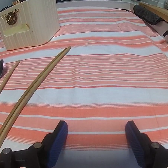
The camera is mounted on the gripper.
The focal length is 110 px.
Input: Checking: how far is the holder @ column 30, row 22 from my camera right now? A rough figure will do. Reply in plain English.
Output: 0.22 m, roughly.
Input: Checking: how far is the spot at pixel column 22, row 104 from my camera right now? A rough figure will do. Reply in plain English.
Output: Depth: 0.15 m.
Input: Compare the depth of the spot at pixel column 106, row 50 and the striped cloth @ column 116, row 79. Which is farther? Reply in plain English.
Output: The spot at pixel column 106, row 50 is deeper.
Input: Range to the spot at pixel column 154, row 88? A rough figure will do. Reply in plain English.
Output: That's 0.14 m.
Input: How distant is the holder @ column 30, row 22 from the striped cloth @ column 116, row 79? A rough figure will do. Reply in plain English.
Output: Just about 0.23 m.
